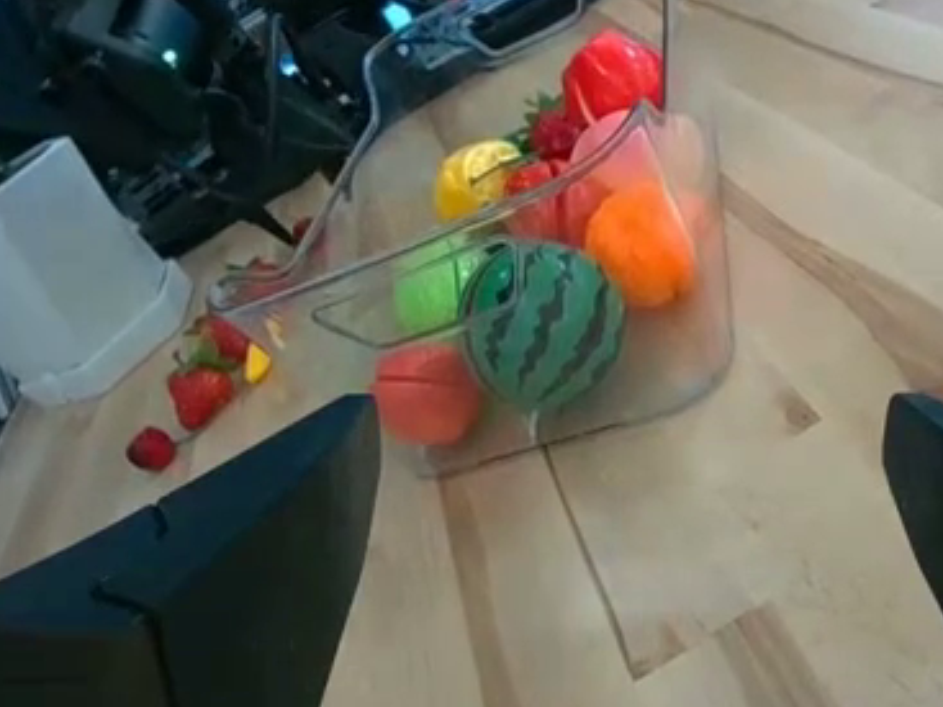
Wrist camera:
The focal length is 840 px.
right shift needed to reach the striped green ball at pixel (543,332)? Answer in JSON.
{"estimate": false}
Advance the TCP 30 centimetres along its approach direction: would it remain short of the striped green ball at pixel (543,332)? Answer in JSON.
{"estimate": false}
